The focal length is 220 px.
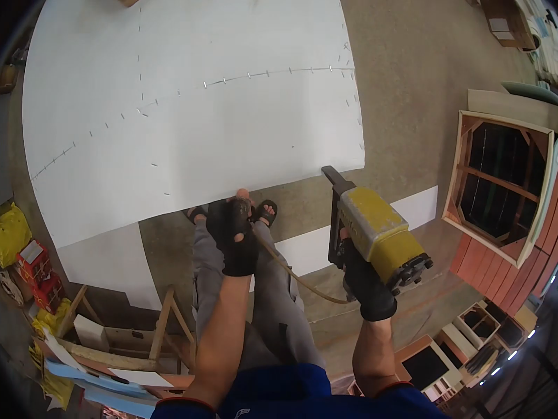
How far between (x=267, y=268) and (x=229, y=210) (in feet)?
1.78

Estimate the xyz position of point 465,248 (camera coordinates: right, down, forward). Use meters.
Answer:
(2.233, 0.463, 1.819)

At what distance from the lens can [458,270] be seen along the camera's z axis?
80.69 inches

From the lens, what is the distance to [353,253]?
0.768 feet

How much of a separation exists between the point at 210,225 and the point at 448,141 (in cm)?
199.3

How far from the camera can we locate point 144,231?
1185 mm

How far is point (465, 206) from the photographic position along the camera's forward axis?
1495 millimetres

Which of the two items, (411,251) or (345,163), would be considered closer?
(411,251)

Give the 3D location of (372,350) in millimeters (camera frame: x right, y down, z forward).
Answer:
(144, 225, 262)

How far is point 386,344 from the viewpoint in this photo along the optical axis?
9.92 inches

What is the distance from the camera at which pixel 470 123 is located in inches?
49.48

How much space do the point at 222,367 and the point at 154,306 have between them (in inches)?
59.34

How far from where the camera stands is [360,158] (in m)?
0.32

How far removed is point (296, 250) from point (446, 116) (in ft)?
5.41

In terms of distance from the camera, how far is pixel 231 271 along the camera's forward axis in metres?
0.32

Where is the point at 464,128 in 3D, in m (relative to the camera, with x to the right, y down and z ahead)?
(1.652, -0.748, 1.289)

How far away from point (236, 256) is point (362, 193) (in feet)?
0.66

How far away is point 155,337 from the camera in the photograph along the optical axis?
0.89m

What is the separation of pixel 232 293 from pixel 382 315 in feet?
0.74
